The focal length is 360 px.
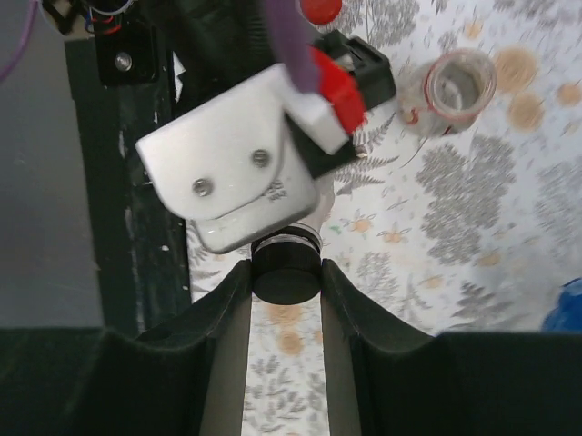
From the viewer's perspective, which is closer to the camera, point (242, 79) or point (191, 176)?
point (191, 176)

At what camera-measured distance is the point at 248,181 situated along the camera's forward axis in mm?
106

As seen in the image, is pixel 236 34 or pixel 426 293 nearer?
pixel 236 34

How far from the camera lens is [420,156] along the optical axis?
1.154 feet

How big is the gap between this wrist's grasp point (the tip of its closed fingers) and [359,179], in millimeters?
236

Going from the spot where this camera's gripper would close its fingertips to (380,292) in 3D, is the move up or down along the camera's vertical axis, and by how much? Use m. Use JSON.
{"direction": "down", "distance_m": 0.055}

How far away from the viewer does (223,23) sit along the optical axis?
14.2 cm

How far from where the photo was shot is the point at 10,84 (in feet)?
1.397

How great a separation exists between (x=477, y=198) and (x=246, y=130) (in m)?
0.312

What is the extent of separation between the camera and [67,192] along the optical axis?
43.2cm

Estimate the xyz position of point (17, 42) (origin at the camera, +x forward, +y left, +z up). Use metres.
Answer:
(0.416, 0.321, 0.211)

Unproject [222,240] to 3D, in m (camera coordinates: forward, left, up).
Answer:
(0.113, 0.022, -0.006)

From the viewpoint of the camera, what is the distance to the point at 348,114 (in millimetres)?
84

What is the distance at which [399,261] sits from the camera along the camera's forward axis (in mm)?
370

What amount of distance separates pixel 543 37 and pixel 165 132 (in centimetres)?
36.6

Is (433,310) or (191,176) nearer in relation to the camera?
(191,176)

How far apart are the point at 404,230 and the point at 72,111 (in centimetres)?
40.1

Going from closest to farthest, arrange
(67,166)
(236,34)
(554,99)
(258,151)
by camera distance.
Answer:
(258,151) < (236,34) < (554,99) < (67,166)

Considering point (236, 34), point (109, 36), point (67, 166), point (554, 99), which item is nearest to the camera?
point (236, 34)

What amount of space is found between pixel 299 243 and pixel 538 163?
30.7cm

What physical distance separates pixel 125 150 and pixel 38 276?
212 mm

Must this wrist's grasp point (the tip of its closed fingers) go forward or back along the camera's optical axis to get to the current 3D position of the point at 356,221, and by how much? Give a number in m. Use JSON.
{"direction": "forward", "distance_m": 0.223}

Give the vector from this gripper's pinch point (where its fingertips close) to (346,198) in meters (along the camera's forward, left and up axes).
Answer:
(0.222, -0.059, 0.043)

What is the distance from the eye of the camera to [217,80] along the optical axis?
163 mm

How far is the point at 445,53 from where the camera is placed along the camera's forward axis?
0.334 meters

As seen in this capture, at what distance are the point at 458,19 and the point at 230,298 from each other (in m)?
0.355

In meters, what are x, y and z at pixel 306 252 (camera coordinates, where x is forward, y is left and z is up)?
(0.139, -0.006, -0.012)
